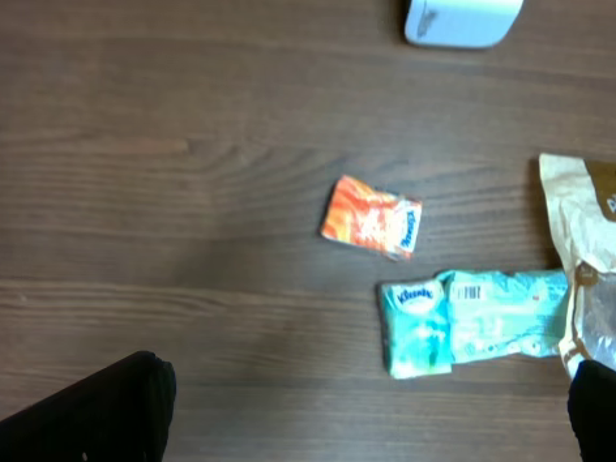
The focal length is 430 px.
Given the location of the teal packet seen at (416, 326), the move that brings the orange packet seen at (373, 218) there in camera terms is 1.3in to the right, 3.4in down and 0.0in forward.
In this shot, the vertical image direction of the white scanner with respect to the orange packet seen at (373, 218) is up.
Relative to the white scanner, the gripper is on the left.
